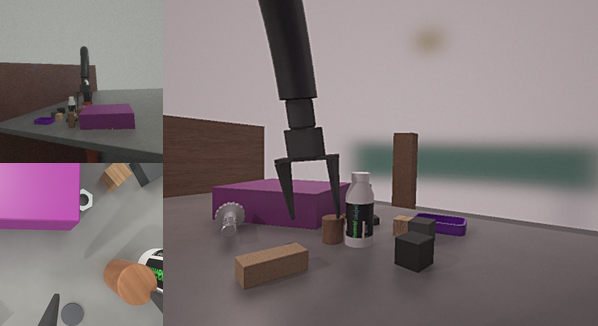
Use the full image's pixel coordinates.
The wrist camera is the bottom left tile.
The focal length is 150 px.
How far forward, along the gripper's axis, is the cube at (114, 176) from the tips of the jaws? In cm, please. Roughly 3.4 cm.
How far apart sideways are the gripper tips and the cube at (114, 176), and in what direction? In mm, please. Right 14 mm.
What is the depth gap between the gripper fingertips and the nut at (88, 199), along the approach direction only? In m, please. Roughly 0.041 m.
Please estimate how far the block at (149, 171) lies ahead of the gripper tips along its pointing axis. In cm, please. Roughly 4.3 cm.
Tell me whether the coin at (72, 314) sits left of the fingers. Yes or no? Yes.
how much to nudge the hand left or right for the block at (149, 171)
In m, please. Right 0.051 m.
